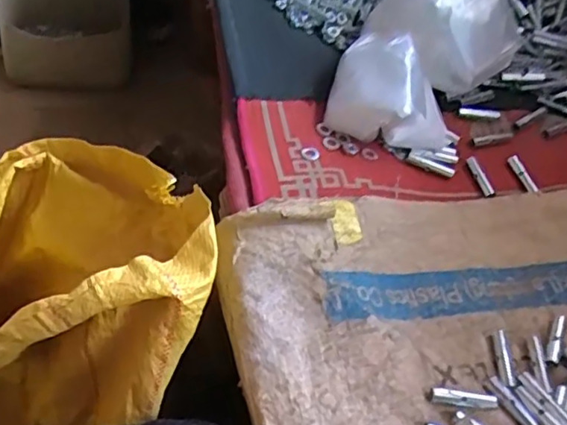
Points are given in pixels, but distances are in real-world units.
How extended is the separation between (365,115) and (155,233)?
216 millimetres

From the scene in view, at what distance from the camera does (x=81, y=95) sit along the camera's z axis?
1.15 metres

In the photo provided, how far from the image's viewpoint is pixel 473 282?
48.2 cm

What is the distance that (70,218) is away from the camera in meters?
0.54

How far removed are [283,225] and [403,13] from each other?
0.887ft

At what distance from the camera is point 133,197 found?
50.4 cm

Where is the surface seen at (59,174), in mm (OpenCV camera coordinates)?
(-214, -37, 537)

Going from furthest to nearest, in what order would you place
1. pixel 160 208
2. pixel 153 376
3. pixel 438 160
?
pixel 438 160
pixel 160 208
pixel 153 376

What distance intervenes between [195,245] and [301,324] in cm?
9.8

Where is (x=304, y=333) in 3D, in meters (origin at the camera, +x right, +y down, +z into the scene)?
(0.014, 0.088, 0.427)

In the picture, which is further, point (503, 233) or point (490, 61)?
point (490, 61)

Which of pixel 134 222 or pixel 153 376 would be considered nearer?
pixel 153 376

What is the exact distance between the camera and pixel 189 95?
3.840ft

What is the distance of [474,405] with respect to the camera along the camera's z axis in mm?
418

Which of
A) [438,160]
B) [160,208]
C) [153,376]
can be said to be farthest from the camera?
[438,160]

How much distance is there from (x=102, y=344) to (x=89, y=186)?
16.3 cm

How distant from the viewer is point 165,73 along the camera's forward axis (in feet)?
3.85

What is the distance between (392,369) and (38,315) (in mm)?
247

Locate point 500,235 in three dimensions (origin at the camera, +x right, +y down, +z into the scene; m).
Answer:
(0.183, 0.019, 0.519)

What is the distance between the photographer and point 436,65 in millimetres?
594

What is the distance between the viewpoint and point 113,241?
54.0 cm

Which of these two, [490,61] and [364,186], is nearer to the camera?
[364,186]

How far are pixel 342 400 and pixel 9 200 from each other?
1.236ft
